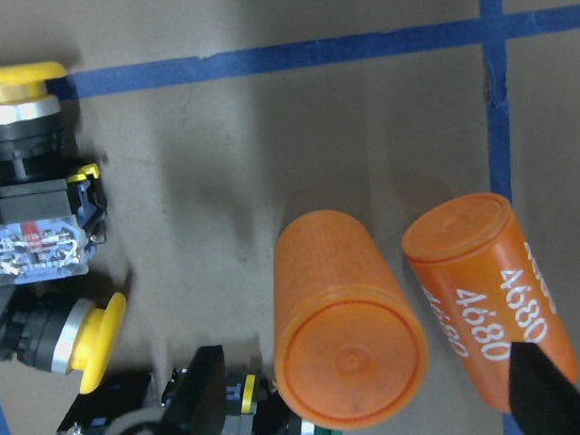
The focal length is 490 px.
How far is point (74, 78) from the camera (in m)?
0.191
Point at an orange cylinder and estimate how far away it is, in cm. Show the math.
Pixel: (351, 354)
Endpoints: (275, 321), (416, 319)
Size in pixels = √((416 - 275)² + (321 - 319)²) = 141 px
Physical size ≈ 4.2 cm
Depth = focal length × physical size / size in pixels = 490 × 4.2 / 141 = 14.6 cm
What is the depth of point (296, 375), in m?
0.141
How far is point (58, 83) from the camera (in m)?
0.191
